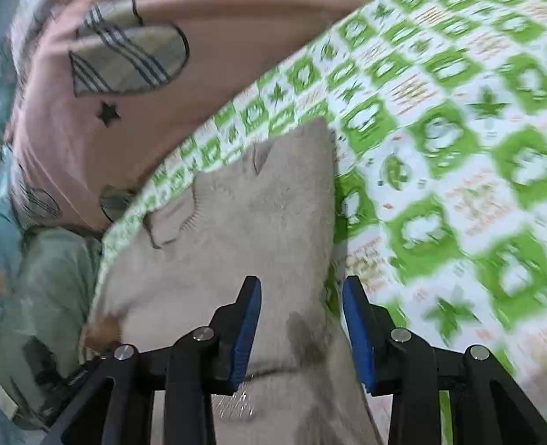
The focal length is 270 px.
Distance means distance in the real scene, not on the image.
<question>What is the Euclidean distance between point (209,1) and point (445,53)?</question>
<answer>About 27.4 cm apart.</answer>
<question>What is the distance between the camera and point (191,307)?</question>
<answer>It's about 25.8 cm away.</answer>
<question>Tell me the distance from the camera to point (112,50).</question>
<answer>That's 27.4 cm.</answer>
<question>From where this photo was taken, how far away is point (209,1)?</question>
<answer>Point (209,1) sits about 24.6 cm away.</answer>
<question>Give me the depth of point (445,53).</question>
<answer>Point (445,53) sits about 14.9 cm away.</answer>
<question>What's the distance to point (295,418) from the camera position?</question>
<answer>13.5 cm from the camera.</answer>
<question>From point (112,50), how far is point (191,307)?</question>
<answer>I'd say 35.3 cm.</answer>
